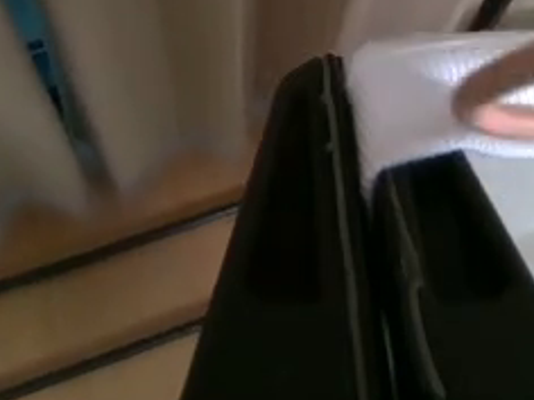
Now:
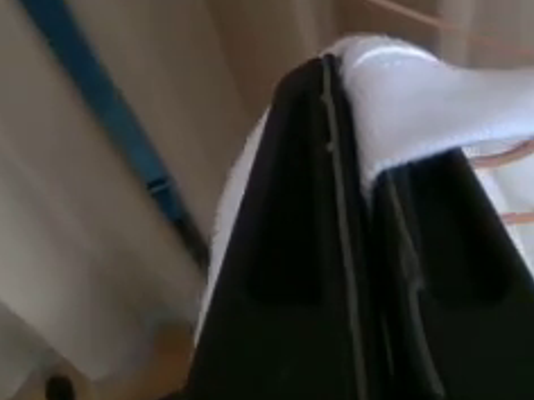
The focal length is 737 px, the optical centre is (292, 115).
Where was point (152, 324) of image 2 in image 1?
[12, 204]
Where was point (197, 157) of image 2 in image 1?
[93, 22]
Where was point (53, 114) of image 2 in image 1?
out of view
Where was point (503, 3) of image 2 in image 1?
out of view
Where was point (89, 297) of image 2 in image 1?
out of view
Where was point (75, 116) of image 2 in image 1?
out of view
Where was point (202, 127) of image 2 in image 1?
out of view
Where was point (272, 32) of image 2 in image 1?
out of view
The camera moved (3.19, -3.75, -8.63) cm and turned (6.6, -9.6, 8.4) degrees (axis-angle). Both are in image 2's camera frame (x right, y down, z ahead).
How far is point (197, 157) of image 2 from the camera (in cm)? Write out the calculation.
In image 1: (93, 22)
Lens distortion: small
With the camera's turn undone = (93, 22) rotated by (-6.6, 9.6, -8.4) degrees = (217, 129)
Shift in y = 129 - 157 = -28 px
Pixels from centre = 129 - 115 = 14 px
Depth = (focal length * move down - pixels from centre * move ahead) / shift = (737 * (-3.75) - 14 * (-8.63)) / (-28) = (-2763.75 - (-120.82)) / (-28) = -2642.93 / (-28) = 94.4 cm
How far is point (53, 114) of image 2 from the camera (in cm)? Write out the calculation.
In image 1: out of view, so can't triangulate
Estimated depth ≈ 77.4 cm
